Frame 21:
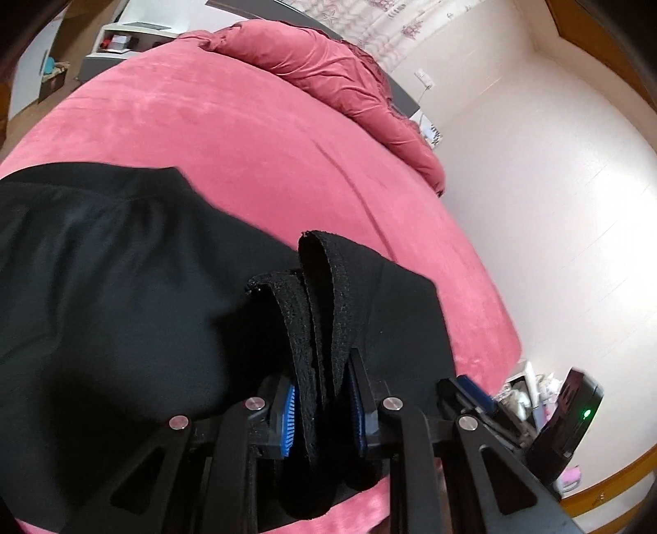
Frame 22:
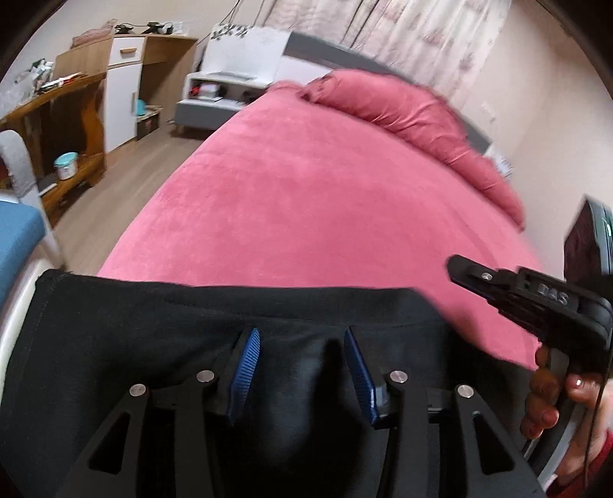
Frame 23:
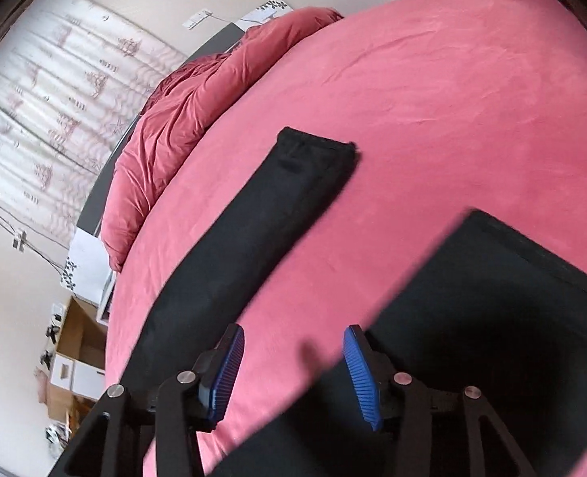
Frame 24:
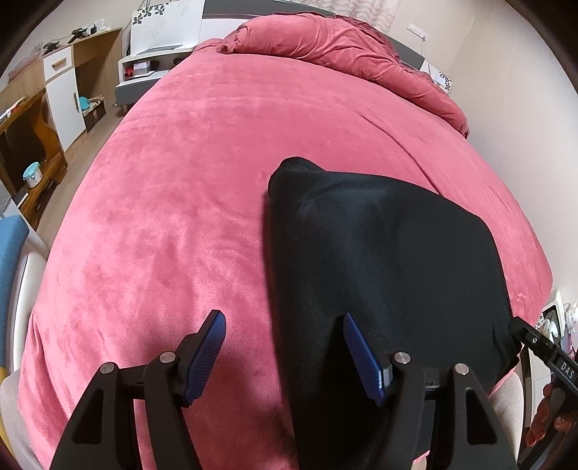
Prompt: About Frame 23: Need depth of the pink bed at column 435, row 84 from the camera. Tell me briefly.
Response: Approximately 18.6 cm.

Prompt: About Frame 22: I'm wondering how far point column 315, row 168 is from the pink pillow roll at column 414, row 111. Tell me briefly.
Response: That's roughly 96.4 cm.

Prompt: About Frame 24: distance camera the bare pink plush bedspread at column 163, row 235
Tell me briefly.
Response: It's roughly 18.0 cm from the lens.

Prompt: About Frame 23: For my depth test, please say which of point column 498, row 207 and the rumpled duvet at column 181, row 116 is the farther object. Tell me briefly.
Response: The rumpled duvet at column 181, row 116 is further.

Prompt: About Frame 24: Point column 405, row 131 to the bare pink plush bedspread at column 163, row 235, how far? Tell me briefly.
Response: 62.3 cm or so.

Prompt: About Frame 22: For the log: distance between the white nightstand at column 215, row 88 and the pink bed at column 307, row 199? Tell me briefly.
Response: The distance is about 154.7 cm.

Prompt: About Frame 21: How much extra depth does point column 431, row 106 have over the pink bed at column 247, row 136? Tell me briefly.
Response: It's 157.9 cm deeper.

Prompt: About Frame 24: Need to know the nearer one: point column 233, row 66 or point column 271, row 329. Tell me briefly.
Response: Point column 271, row 329, it seems.

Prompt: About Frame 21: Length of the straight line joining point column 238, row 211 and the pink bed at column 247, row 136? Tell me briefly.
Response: Straight line: 17.9 cm.

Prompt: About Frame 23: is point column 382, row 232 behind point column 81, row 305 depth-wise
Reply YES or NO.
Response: NO

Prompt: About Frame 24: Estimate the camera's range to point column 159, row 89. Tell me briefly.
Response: 36.5 cm, roughly.

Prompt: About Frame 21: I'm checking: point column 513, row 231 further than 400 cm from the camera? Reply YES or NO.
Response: NO

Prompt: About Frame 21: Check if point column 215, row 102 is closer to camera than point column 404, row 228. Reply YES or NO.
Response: YES

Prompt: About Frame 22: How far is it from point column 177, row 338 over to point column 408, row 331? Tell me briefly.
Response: 13.5 cm or so.

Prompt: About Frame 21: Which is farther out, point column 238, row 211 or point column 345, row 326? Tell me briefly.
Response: Point column 238, row 211, it's more distant.

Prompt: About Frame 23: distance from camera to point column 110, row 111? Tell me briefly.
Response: 125.7 cm.

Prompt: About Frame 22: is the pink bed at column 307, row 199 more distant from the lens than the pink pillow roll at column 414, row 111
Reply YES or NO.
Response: NO

